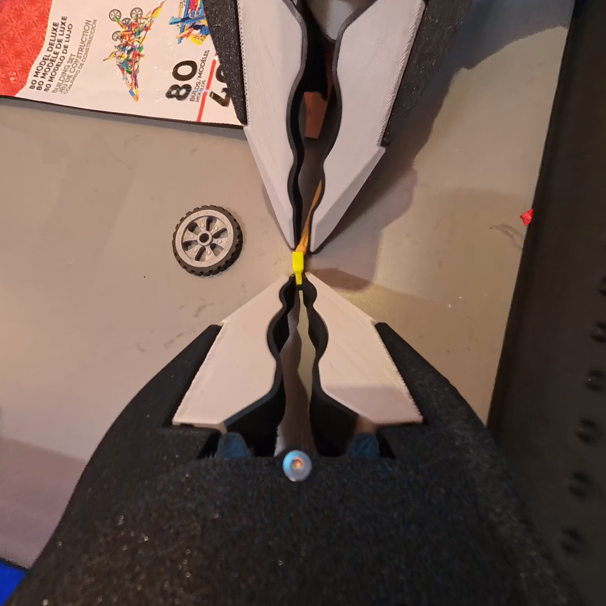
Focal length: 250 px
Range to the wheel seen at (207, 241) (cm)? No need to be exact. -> around 16 cm
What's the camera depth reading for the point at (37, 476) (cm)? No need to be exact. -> around 15 cm
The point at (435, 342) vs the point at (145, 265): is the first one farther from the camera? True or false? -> false
